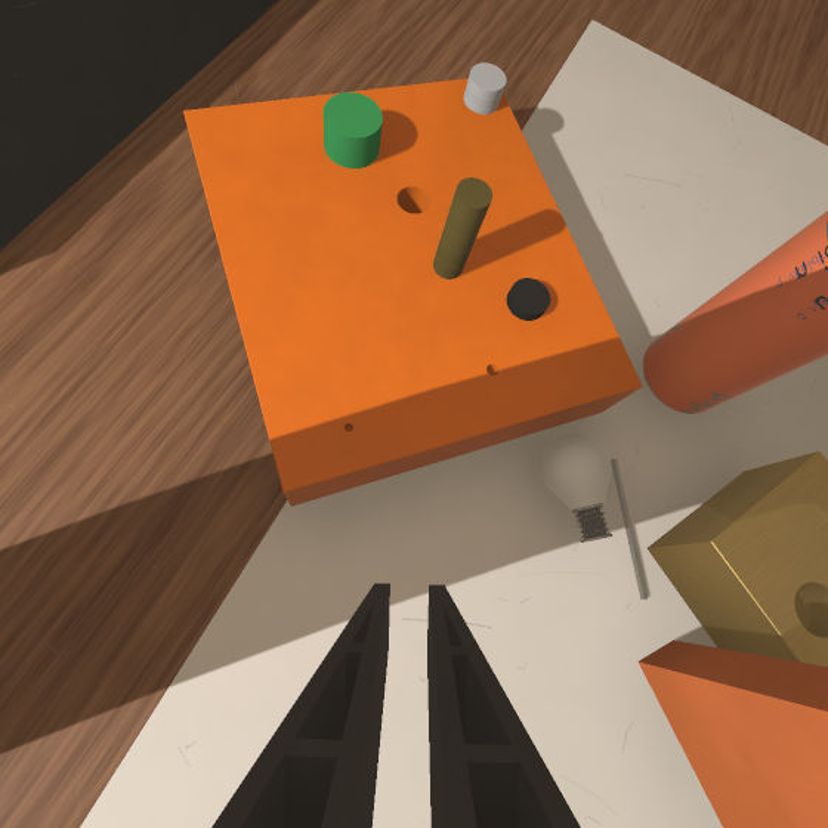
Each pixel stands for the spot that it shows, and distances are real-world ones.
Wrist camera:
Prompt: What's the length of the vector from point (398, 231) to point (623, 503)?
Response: 7.7 in

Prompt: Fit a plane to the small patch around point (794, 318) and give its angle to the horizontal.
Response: 90 deg

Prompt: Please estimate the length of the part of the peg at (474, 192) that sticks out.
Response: 2.1 in

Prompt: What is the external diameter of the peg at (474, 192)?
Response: 0.6 in

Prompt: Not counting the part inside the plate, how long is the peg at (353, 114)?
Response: 0.8 in

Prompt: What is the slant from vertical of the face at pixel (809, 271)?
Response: 0 deg

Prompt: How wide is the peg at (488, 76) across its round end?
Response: 0.9 in

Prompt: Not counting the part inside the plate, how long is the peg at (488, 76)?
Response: 0.6 in

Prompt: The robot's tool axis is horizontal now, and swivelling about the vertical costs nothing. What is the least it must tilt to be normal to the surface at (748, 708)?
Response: 0 deg

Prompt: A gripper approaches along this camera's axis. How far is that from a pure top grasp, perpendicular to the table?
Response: 20 deg

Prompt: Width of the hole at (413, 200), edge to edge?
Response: 0.7 in

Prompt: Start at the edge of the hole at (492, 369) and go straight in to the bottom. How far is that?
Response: 0.2 in

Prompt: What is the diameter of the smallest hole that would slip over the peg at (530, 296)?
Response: 0.8 in

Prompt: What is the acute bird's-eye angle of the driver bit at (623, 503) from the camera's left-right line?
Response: 84 deg

